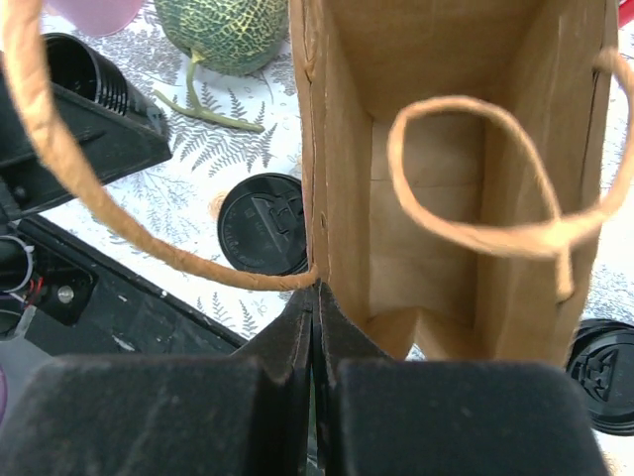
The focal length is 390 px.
Euclidean distance the loose black lid at [604, 362] to the surface at [19, 207]	16.5 in
measured distance the surface at [188, 126] to the surface at [530, 428]	17.8 in
true distance the surface at [455, 41] to the surface at [606, 449]	15.2 in
the surface at [530, 428] camera range	1.2 in
camera proximity the loose black lid at [604, 362] vs the surface at [188, 126]	The loose black lid at [604, 362]
depth of the surface at [606, 449]	14.0 in
3D distance between the surface at [69, 50] and the surface at [618, 120]	19.2 in
camera depth of the surface at [69, 50]	12.5 in
